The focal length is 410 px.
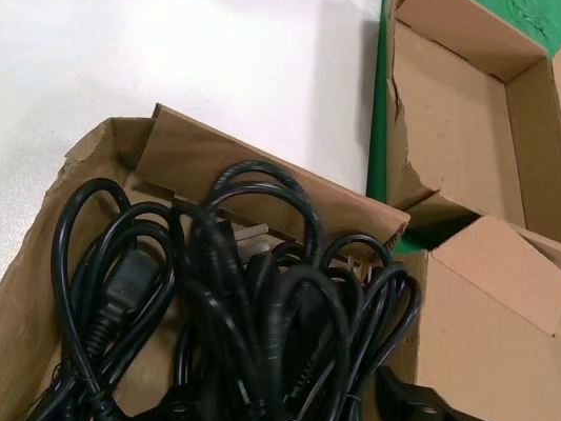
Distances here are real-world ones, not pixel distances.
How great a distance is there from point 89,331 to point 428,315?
0.21m

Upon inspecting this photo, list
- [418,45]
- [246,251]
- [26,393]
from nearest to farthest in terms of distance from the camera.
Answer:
[26,393] < [246,251] < [418,45]

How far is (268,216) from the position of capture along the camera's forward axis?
0.27 m

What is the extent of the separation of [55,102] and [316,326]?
215mm

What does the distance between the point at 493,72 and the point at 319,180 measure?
0.35 meters

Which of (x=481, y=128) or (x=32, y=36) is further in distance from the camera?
(x=481, y=128)

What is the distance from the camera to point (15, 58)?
0.860 ft

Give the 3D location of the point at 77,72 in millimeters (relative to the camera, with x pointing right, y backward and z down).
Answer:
(-137, -276, -93)

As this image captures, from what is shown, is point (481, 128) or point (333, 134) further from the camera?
point (481, 128)

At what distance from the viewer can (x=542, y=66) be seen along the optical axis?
0.46 meters

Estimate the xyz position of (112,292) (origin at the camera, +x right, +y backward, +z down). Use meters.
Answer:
(-0.086, -0.207, 0.042)

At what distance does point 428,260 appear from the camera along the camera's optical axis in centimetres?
28.5

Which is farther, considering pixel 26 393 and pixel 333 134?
pixel 333 134

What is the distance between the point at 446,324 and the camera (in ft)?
0.94

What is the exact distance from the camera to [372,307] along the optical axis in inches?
9.70

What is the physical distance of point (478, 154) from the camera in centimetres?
42.1

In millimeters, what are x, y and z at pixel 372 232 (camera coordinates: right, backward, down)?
(62, -281, 15)

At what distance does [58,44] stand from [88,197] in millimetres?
140

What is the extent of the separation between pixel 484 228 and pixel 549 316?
0.12 metres

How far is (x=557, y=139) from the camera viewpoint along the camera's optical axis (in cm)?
41.8

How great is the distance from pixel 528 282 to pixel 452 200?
10.5cm

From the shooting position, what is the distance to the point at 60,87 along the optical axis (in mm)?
267

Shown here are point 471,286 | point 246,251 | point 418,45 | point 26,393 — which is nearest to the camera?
point 26,393
